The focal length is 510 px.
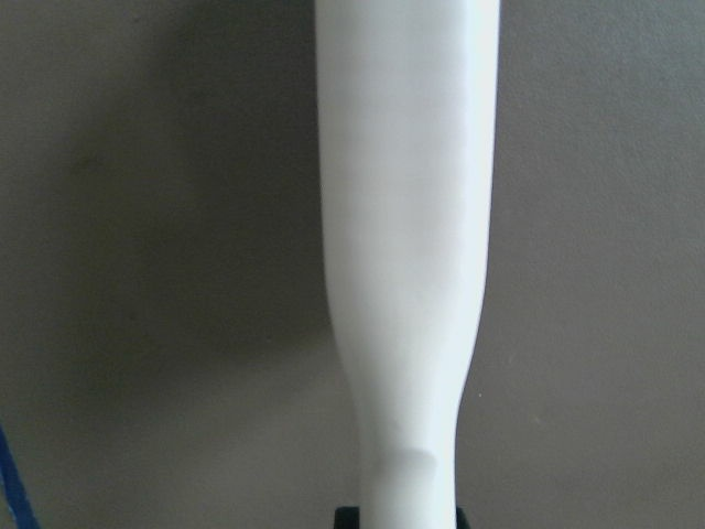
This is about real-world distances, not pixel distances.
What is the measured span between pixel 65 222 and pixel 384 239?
5.60 inches

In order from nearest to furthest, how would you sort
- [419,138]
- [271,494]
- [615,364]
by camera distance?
[419,138] < [615,364] < [271,494]

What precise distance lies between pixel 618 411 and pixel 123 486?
0.695 ft

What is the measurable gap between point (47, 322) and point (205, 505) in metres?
0.103

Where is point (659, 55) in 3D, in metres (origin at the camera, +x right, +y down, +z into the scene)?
(0.102, -0.069, 0.168)

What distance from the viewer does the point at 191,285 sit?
19.5cm

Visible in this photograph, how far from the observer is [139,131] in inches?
7.07

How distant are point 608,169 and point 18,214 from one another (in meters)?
0.216

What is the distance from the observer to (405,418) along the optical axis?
10.8 cm

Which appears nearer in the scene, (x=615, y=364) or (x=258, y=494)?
(x=615, y=364)

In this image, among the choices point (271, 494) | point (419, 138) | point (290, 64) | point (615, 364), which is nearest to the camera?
point (419, 138)

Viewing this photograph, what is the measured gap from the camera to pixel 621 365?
0.200 meters

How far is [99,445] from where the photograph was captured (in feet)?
0.711

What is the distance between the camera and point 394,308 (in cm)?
10.5

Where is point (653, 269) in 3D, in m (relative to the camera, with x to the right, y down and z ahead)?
(0.112, 0.003, 0.189)

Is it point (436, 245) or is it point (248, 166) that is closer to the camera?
point (436, 245)

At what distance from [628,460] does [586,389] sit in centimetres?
3.9

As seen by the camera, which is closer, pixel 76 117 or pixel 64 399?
pixel 76 117

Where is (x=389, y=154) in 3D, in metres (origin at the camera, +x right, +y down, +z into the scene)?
(0.007, -0.022, 0.103)

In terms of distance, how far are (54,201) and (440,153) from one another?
0.502ft

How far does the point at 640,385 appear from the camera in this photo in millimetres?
202

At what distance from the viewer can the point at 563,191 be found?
0.182m

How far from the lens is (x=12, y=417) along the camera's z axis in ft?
0.703
